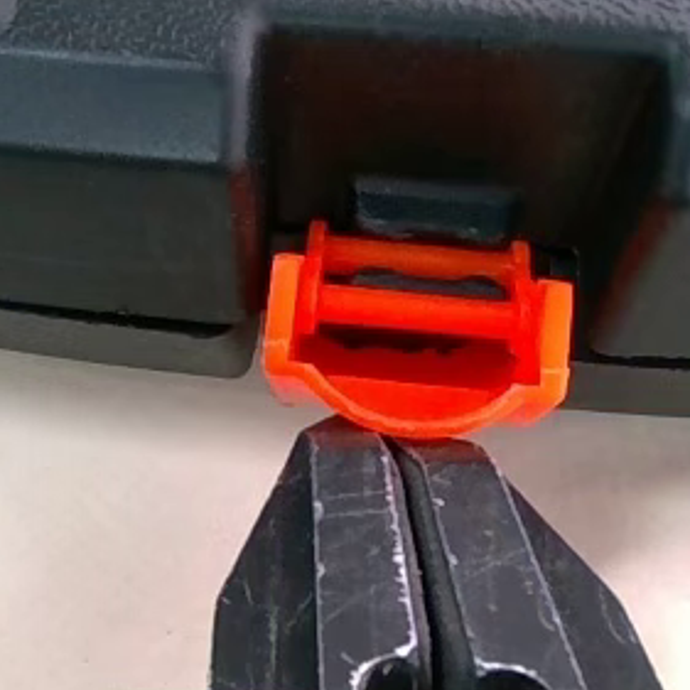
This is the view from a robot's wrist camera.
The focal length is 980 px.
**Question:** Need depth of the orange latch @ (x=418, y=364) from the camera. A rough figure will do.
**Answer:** 4 in

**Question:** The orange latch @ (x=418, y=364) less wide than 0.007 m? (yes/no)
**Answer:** no

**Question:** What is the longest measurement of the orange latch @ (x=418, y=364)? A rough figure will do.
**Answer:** 1 in

